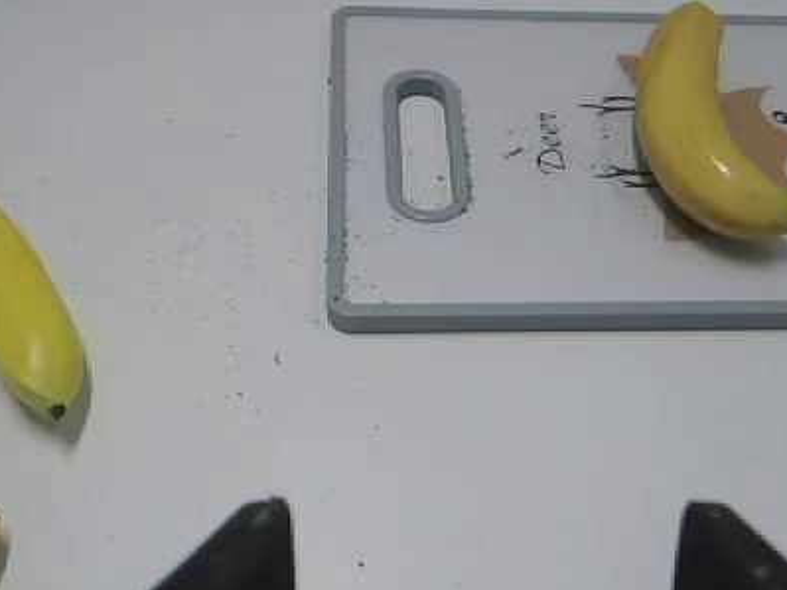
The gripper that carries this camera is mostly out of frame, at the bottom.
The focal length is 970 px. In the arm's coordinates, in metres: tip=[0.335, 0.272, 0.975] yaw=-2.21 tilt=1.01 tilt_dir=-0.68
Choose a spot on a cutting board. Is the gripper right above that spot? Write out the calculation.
Cutting board: pixel (482, 279)
Spot straight below the gripper: below the image
Offset right in the image ≈ 0.018 m
Offset up in the image ≈ 0.226 m
Image right, in the arm's axes = (cos(yaw), sin(yaw)) = (cos(-2.21), sin(-2.21)) = (-0.597, -0.803)
Image up, in the arm's axes = (-sin(yaw), cos(yaw)) = (0.803, -0.597)
Move = offset right * image right + offset up * image up = 0.018 * (-0.597, -0.803) + 0.226 * (0.803, -0.597) = (0.171, -0.149) m
Goal = tip + move = (0.335, 0.272) + (0.171, -0.149) = (0.506, 0.123) m
Distance to move = sqrt(0.171^2 + (-0.149)^2) = 0.227 m
Lined up (within 0.02 m)? 0.227 >= 0.02, so no
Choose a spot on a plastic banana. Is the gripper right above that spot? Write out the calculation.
Plastic banana: pixel (711, 123)
Spot straight below the gripper: below the image
Offset right in the image ≈ 0.118 m
Offset up in the image ≈ 0.293 m
Image right, in the arm's axes = (cos(yaw), sin(yaw)) = (cos(-2.21), sin(-2.21)) = (-0.597, -0.803)
Image up, in the arm's axes = (-sin(yaw), cos(yaw)) = (0.803, -0.597)
Move = offset right * image right + offset up * image up = 0.118 * (-0.597, -0.803) + 0.293 * (0.803, -0.597) = (0.165, -0.270) m
Goal = tip + move = (0.335, 0.272) + (0.165, -0.270) = (0.500, 0.002) m
Distance to move = sqrt(0.165^2 + (-0.270)^2) = 0.316 m
Lined up (within 0.02 m)? 0.316 >= 0.02, so no
